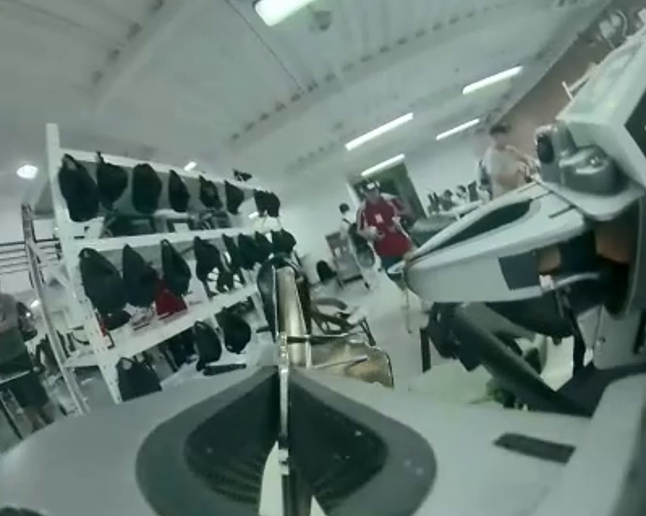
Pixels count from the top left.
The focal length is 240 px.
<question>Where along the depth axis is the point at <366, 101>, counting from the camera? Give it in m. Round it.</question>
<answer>Looking through the camera, the point at <366, 101> is about 3.48 m away.</answer>
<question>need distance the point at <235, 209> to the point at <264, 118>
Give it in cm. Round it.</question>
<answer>The vector from the point at <235, 209> to the point at <264, 118> has a length of 188 cm.</answer>
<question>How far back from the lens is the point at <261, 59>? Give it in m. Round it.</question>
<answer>The distance between the lens and the point at <261, 59> is 1.86 m.</answer>
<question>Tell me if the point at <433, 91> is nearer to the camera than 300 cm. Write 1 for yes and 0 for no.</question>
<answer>0</answer>
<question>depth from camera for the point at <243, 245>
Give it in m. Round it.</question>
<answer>The depth of the point at <243, 245> is 1.66 m.</answer>
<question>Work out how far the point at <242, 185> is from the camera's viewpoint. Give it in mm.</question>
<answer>The point at <242, 185> sits 2002 mm from the camera.</answer>
